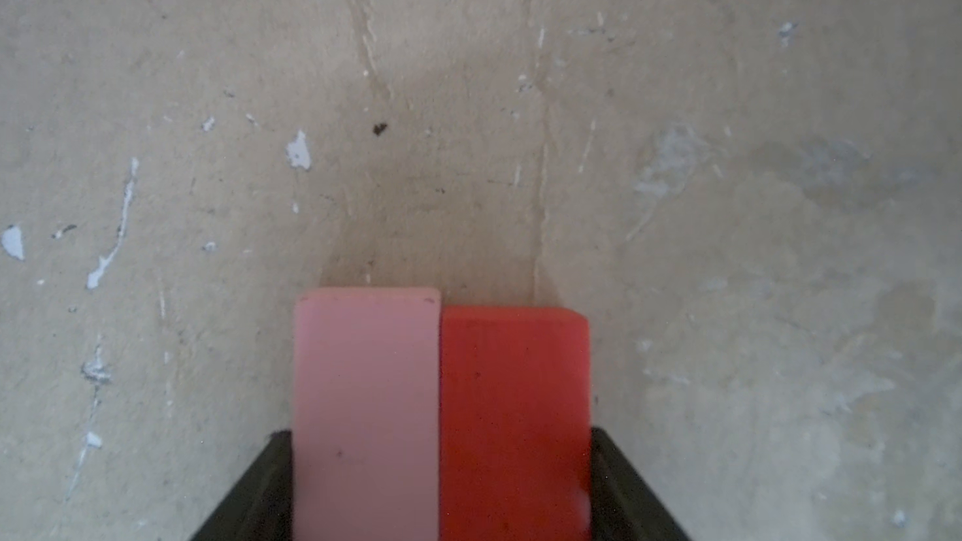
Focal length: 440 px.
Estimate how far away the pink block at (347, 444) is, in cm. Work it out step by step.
Physical size ≈ 2.8 cm
Edges: (292, 444), (437, 445)
Apparent size = √((437 - 292)² + (445 - 444)²) = 145 px
Distance = focal length · physical size / apparent size = 440 · 2.8 / 145 = 8.5 cm
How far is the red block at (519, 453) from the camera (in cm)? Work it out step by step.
Physical size ≈ 2.9 cm
Edges: (439, 453), (589, 453)
Apparent size = 589 - 439 = 150 px
Distance = focal length · physical size / apparent size = 440 · 2.9 / 150 = 8.5 cm
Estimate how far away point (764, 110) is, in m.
0.10
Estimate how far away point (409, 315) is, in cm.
8.7
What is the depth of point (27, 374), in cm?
10.4
